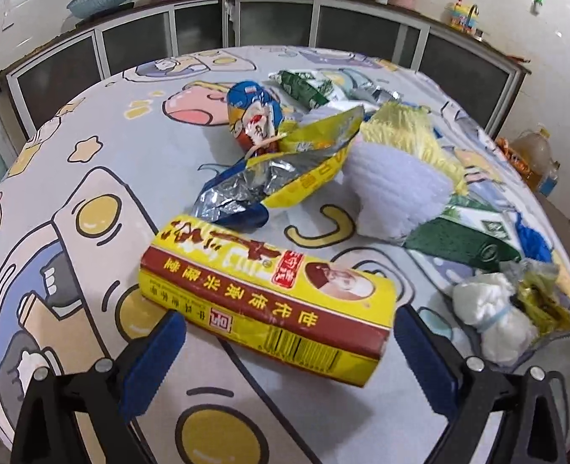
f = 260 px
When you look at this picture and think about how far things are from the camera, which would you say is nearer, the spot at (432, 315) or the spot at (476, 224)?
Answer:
the spot at (432, 315)
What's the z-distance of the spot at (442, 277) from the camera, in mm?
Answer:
approximately 168 mm
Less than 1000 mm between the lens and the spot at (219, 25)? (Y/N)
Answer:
N
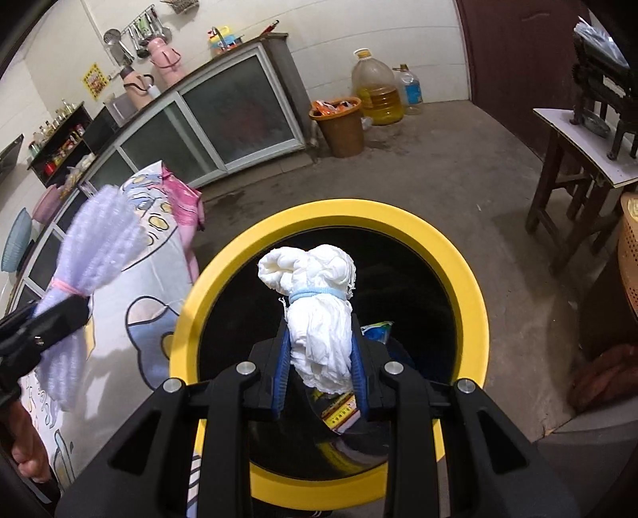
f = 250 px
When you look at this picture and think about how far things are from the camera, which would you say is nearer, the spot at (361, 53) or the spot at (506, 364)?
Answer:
the spot at (506, 364)
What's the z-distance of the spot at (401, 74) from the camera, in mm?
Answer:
approximately 1129 mm
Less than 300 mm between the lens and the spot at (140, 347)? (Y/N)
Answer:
Y
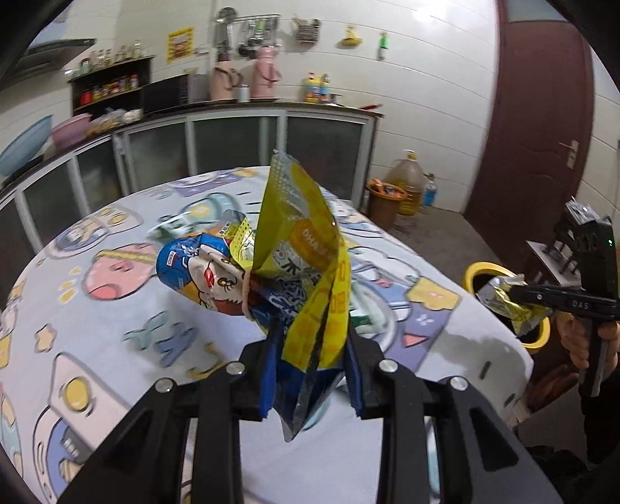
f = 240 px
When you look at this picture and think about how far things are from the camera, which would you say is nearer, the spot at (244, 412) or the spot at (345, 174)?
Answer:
the spot at (244, 412)
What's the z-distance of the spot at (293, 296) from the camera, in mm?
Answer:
approximately 109 mm
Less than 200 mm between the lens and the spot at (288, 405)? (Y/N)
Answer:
Y
